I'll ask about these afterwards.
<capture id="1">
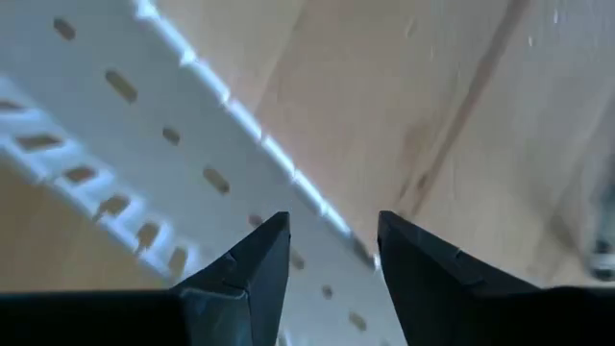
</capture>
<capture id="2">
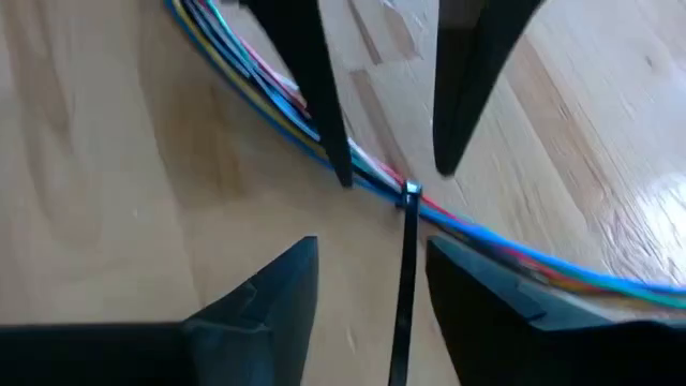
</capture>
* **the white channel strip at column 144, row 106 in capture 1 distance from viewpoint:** 119 mm
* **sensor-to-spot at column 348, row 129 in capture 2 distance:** 159 mm
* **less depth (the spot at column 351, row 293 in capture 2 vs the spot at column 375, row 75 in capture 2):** the spot at column 351, row 293 in capture 2
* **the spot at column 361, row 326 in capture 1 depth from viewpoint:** 159 mm
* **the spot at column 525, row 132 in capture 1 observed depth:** 164 mm
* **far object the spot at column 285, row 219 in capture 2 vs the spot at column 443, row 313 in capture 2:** the spot at column 285, row 219 in capture 2
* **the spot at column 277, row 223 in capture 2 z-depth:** 139 mm
